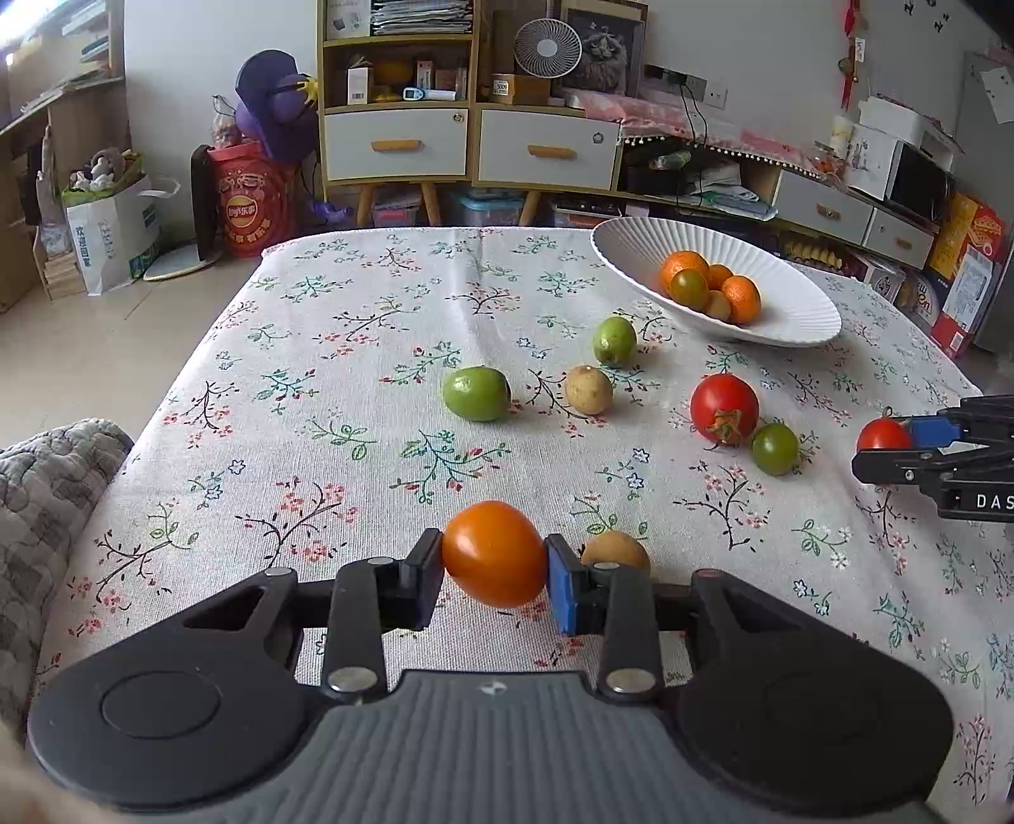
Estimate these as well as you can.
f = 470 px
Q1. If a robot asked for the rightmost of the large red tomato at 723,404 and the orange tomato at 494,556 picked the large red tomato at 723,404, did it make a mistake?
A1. no

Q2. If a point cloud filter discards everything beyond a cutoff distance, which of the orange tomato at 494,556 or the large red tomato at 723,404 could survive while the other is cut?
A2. the orange tomato

